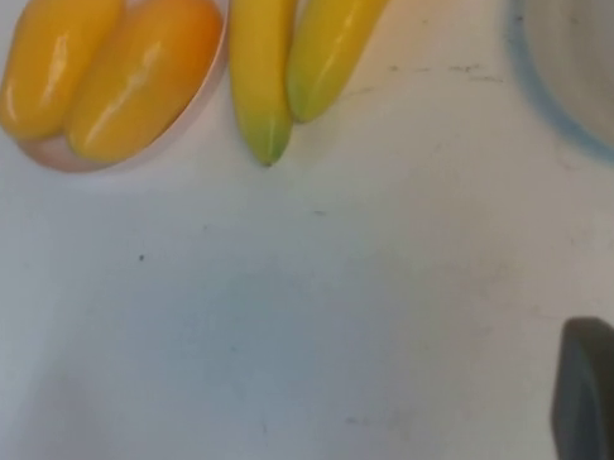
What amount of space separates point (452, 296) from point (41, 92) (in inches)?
10.90

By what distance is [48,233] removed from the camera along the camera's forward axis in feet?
1.70

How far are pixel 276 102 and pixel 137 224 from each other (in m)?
0.13

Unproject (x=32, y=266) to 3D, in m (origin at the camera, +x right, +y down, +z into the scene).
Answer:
(-0.182, 0.024, 0.516)

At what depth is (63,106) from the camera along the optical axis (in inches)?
18.65

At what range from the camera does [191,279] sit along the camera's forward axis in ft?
1.48

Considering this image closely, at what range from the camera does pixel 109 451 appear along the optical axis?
44.4 centimetres

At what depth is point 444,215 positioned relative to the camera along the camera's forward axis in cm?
38.6

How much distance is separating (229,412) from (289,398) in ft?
0.12

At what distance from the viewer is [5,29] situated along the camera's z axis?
0.60 meters

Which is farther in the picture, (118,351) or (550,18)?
(118,351)

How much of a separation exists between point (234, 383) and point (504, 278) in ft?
0.51

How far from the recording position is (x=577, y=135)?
366 millimetres

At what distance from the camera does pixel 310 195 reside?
0.43 meters

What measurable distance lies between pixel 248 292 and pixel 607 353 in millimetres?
336

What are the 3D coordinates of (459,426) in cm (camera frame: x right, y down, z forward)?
(7.0, 9.1, 35.4)

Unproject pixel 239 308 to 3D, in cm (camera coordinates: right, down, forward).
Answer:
(-3.8, 4.4, 42.9)

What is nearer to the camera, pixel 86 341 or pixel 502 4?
pixel 502 4

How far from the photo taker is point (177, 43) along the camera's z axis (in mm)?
424

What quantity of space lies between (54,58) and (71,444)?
231 millimetres

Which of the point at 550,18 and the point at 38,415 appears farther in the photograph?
the point at 38,415
